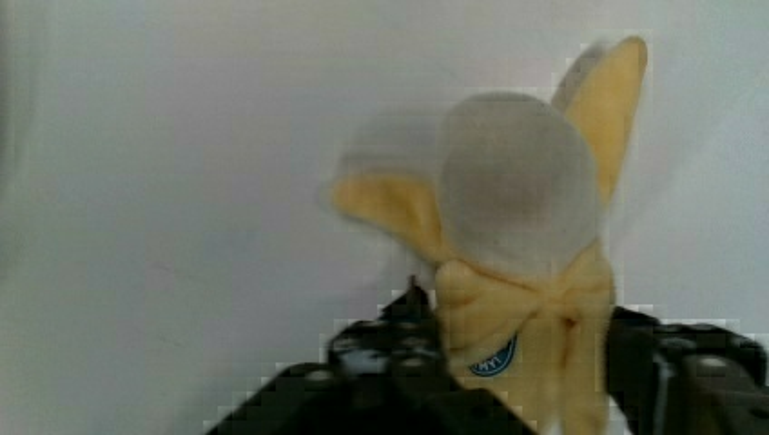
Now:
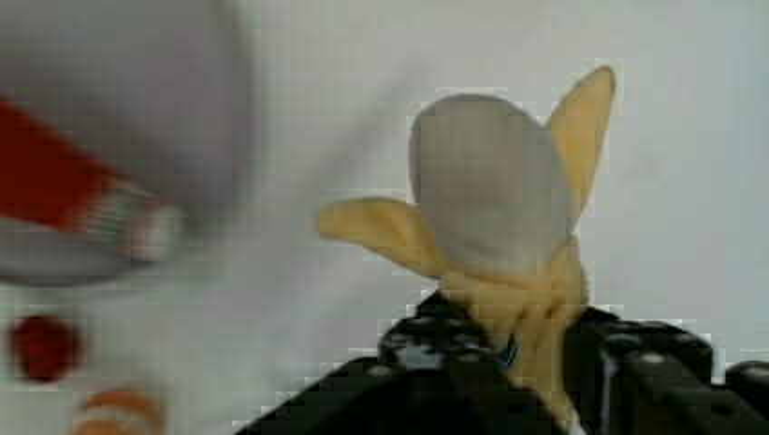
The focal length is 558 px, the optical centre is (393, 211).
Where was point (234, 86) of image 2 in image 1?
out of view
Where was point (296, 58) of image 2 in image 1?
out of view
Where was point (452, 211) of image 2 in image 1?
moved
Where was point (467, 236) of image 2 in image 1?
moved
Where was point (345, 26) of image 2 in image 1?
out of view
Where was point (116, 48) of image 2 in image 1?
out of view
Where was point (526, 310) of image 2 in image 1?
moved
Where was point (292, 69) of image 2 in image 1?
out of view
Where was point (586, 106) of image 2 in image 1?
moved
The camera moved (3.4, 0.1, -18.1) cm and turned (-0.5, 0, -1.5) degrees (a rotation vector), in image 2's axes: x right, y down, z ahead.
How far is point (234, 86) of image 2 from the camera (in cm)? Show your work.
Same point in image 1: out of view, so can't triangulate
Depth ~ 35.4 cm
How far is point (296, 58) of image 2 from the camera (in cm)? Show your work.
Same point in image 1: out of view, so can't triangulate
Depth ~ 35.4 cm
